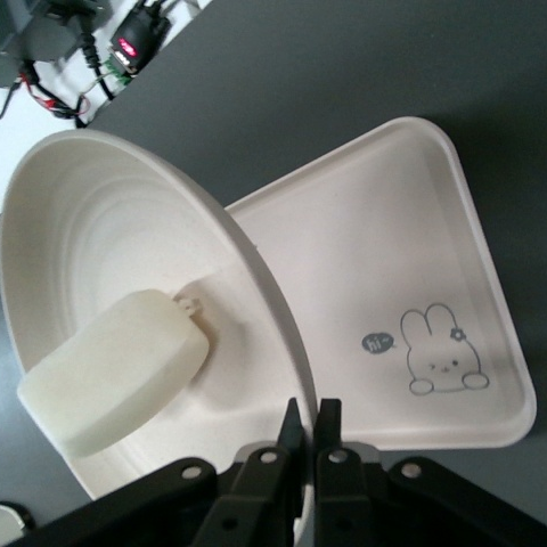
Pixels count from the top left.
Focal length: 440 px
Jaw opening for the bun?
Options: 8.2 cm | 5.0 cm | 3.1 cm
5.0 cm
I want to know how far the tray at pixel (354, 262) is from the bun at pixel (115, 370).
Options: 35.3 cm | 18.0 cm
18.0 cm
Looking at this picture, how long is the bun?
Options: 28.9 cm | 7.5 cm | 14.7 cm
7.5 cm
